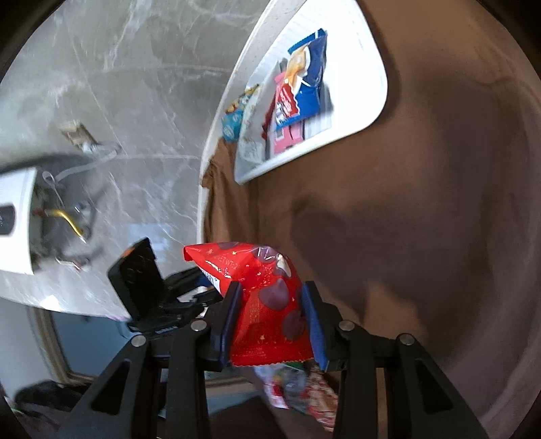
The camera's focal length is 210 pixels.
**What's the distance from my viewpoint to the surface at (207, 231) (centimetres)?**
67.8 cm, roughly.

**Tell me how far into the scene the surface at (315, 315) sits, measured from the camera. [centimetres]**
I'd say 8.3 cm.

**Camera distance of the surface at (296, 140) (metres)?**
About 0.197 m.

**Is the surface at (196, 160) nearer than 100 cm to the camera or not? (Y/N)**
Y

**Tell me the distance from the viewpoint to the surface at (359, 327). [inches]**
Roughly 2.9 in from the viewpoint.

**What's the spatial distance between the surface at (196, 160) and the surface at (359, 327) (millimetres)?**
Roughly 753 mm.

